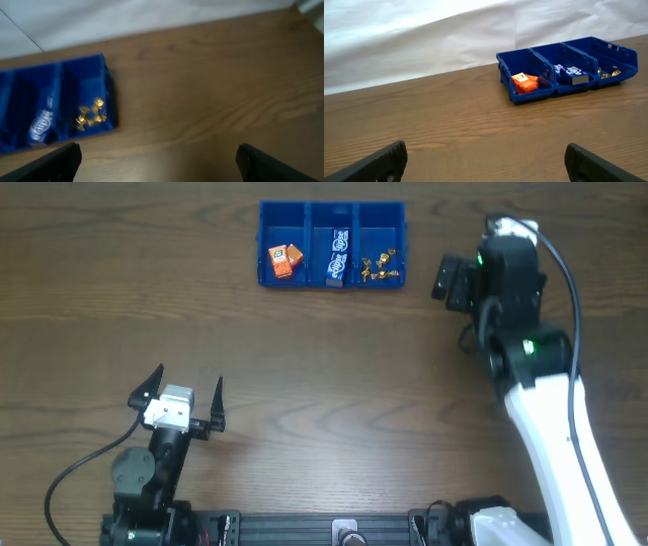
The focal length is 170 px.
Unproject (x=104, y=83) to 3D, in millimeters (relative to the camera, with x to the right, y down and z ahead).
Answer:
(-115, -19, 341)

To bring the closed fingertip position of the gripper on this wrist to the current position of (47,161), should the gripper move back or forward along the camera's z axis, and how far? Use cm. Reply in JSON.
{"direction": "back", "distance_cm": 2.9}

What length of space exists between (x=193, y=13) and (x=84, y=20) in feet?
0.993

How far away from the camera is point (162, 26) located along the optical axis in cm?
50.2

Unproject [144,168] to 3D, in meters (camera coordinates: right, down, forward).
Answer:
(-0.034, 0.154, 0.335)

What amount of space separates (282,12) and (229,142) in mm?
502

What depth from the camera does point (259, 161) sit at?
0.079 metres

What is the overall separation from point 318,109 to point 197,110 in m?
0.286

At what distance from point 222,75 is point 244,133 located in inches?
6.17

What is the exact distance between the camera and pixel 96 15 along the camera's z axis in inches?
16.48

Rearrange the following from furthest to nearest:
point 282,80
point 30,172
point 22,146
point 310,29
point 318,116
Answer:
1. point 310,29
2. point 282,80
3. point 318,116
4. point 22,146
5. point 30,172

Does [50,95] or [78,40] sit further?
[78,40]

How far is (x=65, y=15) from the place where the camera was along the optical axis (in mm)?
399

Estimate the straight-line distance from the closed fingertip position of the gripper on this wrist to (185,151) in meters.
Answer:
0.272

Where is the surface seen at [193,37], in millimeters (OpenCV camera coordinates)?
(97, -165, 500)

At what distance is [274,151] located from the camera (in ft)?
1.139

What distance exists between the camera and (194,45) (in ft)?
1.595

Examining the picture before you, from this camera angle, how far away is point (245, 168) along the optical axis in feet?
0.297

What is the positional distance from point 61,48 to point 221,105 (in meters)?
0.476

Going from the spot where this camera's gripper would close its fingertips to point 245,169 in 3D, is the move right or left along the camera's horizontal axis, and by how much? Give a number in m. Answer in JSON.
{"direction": "right", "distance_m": 0.046}

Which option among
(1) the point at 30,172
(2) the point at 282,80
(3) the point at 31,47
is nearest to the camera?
(1) the point at 30,172

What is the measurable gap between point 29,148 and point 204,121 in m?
0.368

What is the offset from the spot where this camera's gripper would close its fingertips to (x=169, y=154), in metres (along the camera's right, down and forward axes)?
(0.018, 0.099, 0.247)

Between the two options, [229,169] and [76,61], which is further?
[76,61]

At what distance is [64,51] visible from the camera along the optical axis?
48.1 cm

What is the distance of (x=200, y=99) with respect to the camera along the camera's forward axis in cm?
40.5
